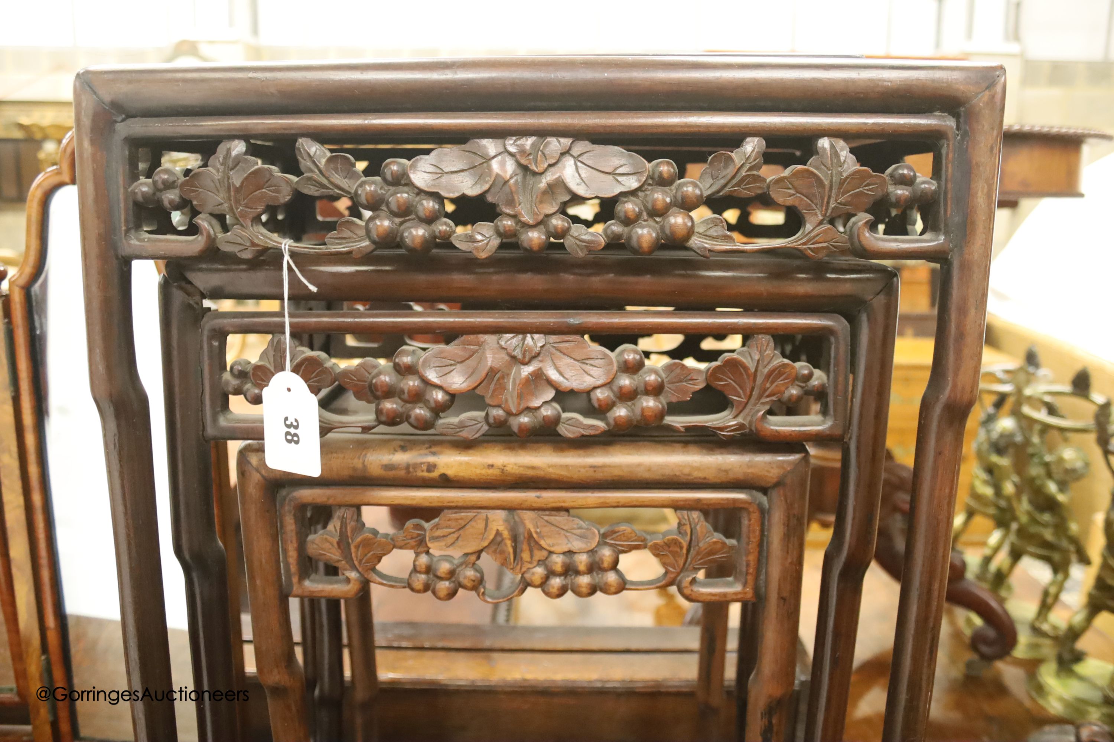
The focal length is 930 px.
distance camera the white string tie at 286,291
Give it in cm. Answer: 44.4 cm from the camera.
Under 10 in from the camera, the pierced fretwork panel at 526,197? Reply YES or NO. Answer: NO.
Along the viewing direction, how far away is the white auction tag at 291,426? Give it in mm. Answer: 451 mm from the camera.
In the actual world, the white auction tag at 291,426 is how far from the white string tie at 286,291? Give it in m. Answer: Best guess: 0.066 m.
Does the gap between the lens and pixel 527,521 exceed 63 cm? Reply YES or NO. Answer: NO.
